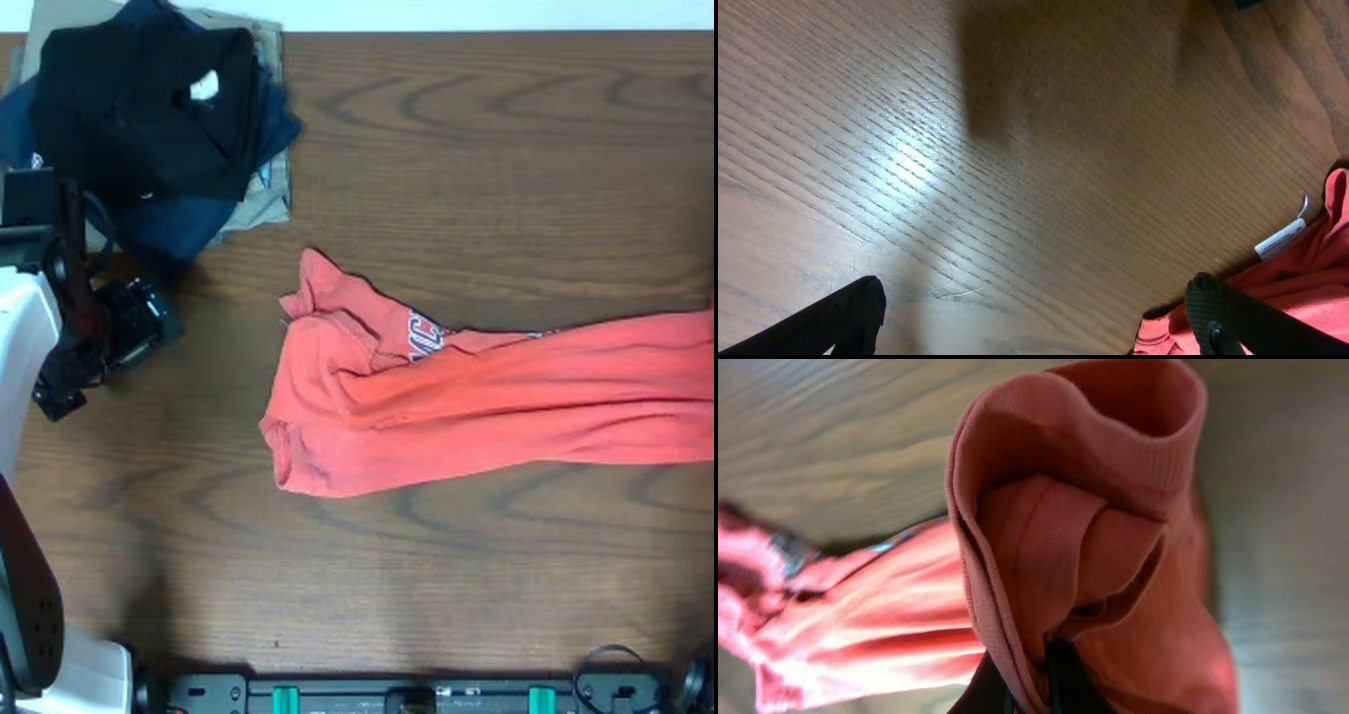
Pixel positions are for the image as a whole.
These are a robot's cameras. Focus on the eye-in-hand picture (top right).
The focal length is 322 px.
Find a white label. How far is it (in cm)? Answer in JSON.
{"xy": [1280, 240], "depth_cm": 19.5}
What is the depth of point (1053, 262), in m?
0.188
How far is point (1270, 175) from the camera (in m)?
0.177
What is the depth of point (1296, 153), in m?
0.172
